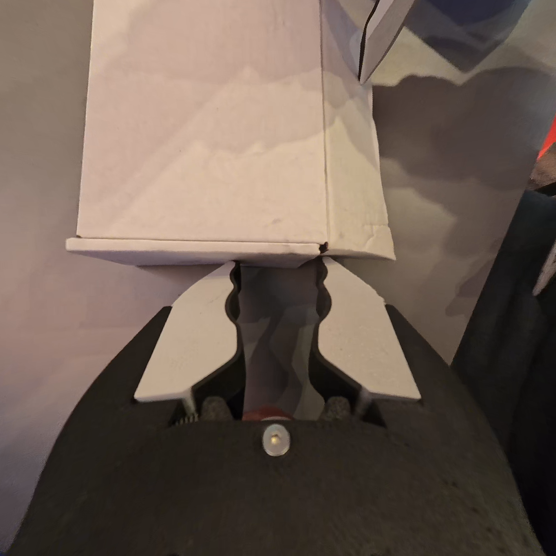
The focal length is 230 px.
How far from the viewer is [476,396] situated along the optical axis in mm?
165

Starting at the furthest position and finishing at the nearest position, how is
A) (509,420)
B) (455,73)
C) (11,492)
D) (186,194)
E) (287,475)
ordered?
(455,73), (509,420), (11,492), (186,194), (287,475)

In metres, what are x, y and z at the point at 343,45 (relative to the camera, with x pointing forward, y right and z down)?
(0.129, 0.036, -0.128)

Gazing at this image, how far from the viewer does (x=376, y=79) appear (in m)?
0.182

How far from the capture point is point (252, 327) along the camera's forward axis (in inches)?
5.96

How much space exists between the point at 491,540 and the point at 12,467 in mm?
207

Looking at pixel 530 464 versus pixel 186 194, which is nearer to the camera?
pixel 186 194

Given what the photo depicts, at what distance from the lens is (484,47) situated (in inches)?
7.86

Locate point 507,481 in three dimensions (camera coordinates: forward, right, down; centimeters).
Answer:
(4.6, 4.6, 4.0)

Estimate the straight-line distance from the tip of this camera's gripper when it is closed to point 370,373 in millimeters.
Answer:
89

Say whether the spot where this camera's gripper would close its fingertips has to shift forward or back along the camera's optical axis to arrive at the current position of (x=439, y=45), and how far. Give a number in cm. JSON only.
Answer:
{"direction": "forward", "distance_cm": 5.0}

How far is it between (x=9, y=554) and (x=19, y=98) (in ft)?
0.726

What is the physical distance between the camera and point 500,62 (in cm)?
20.0

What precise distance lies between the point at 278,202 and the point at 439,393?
88 millimetres

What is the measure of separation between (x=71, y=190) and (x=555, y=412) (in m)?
0.327

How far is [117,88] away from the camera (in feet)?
0.327

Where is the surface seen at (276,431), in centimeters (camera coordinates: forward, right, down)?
(5.1, 0.0, 3.4)

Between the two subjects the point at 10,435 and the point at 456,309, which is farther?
the point at 456,309

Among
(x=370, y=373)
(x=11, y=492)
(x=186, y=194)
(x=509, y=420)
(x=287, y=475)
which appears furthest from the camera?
(x=509, y=420)

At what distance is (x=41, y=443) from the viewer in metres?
0.129

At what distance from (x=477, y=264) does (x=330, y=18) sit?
7.35 inches

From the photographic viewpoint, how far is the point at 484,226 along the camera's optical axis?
0.184 meters

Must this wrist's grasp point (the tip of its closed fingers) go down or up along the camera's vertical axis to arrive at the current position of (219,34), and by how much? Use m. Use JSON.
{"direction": "up", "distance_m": 0.101}

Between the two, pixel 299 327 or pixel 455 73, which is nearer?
pixel 299 327

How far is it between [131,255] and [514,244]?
0.274 meters

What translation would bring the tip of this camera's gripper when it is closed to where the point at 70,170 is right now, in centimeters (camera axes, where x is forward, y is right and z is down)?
(0.2, -12.9, -5.6)

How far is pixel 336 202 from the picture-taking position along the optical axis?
4.34 inches
